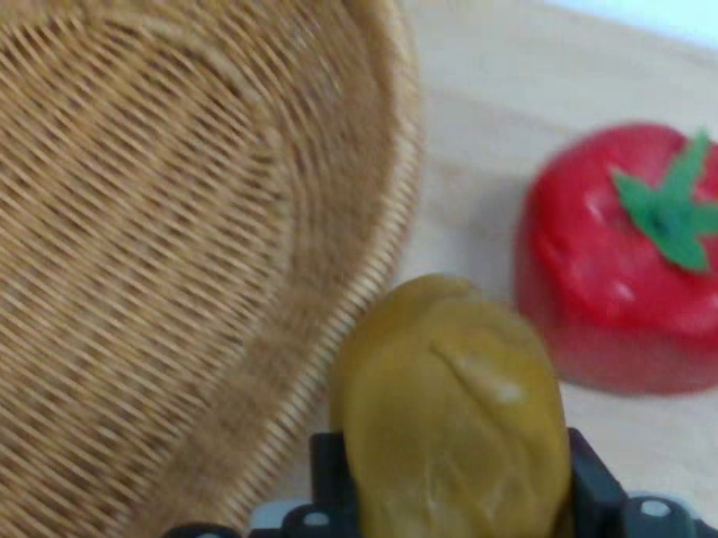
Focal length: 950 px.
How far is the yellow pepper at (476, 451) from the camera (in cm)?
16.8
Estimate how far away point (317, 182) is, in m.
0.32
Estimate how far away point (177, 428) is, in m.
0.31
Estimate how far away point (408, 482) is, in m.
0.17
